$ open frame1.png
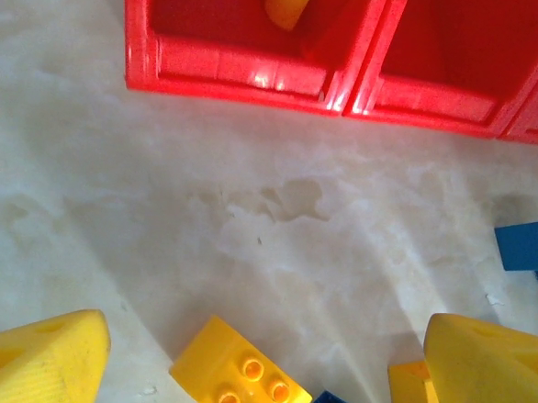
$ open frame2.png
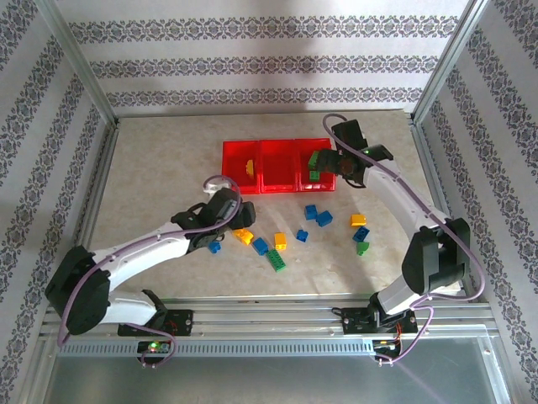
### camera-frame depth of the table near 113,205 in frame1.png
18.8 cm

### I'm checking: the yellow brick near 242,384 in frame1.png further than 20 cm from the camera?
no

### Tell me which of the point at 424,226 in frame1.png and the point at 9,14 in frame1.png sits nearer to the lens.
the point at 9,14 in frame1.png

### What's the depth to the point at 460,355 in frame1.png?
8.0 cm

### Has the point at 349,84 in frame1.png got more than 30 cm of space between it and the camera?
no

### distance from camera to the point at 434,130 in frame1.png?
27.0 cm

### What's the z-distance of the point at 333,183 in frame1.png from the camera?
23.3 cm

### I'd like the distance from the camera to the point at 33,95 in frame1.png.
18.7 cm

